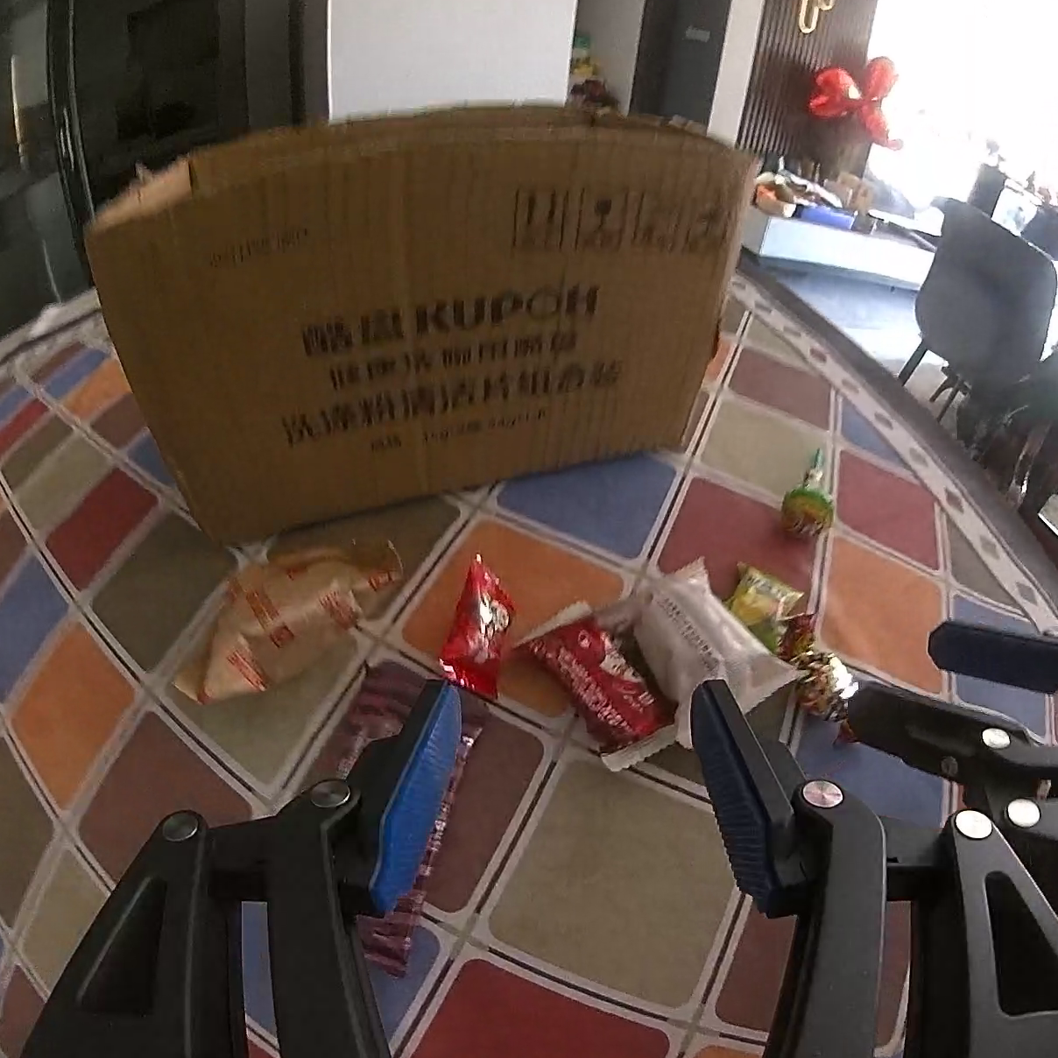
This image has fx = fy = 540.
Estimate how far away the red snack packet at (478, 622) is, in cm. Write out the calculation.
Real size ≈ 4.2 cm
Endpoints: (465, 689), (490, 569)
Size in the image = √((490 - 465)² + (689 - 569)²) = 123 px
Distance from the camera = focal length · real size / size in the image = 540 · 4.2 / 123 = 18.4 cm
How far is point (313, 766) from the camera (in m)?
0.15
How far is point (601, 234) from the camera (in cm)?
15.4
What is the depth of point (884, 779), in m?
0.17
